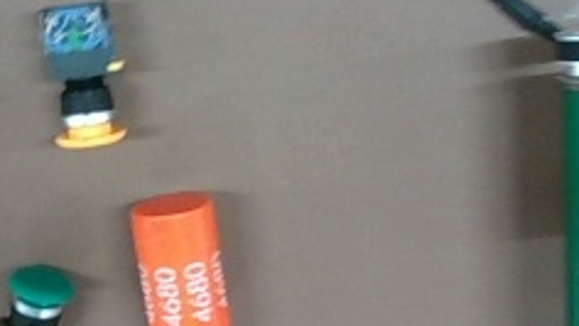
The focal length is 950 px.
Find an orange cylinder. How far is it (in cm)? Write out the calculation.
Position in the image: (187, 319)
Edges: (141, 278), (221, 267)
Span in the image = sqrt((221 - 141)^2 + (278 - 267)^2) = 81 px
True span: about 4.5 cm
Depth = focal length * true span / span in the image = 950 * 4.5 / 81 = 52.8 cm
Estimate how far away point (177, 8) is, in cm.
53.4
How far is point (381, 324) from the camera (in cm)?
57.1
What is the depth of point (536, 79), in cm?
53.5
